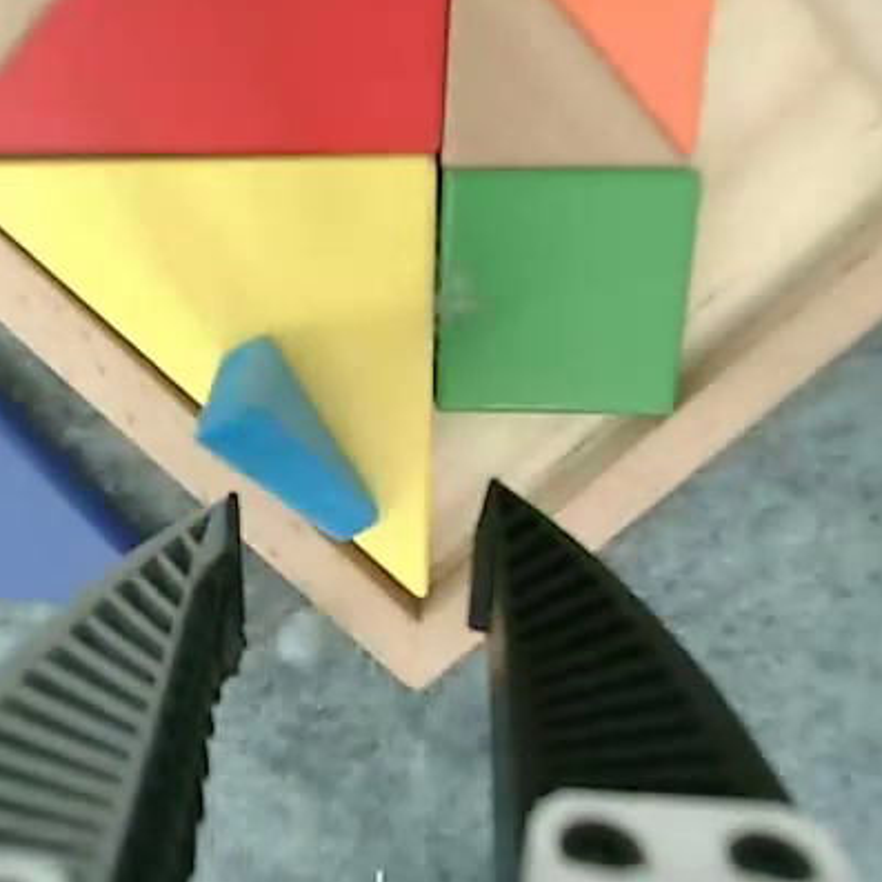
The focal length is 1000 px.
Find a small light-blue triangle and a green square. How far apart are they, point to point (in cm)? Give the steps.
Small light-blue triangle: at (283, 436), depth ≈ 13.6 cm
Green square: at (565, 287), depth ≈ 14.5 cm
Gap in the image plane ≈ 4.6 cm
Depth gap = 14.5 - 13.6 = 0.9 cm
Straight-line distance = √(gap in the image plane² + depth gap²) = √(4.6² + 0.9²) = 4.7 cm
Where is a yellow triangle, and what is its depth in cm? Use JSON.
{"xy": [243, 247], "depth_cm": 14.3}
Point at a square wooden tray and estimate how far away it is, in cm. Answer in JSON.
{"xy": [854, 103], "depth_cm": 14.1}
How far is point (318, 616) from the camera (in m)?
0.172
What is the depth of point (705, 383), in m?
0.152
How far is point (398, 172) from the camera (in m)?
0.140
